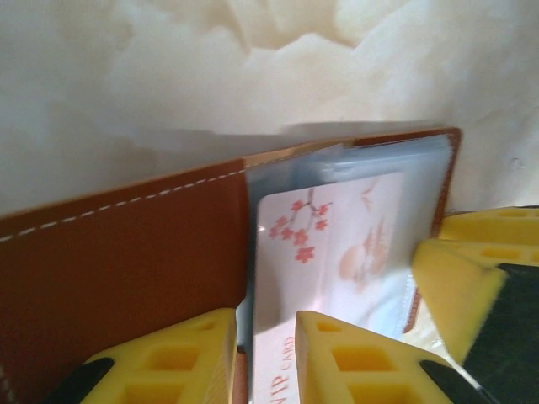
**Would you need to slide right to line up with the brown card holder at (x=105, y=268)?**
no

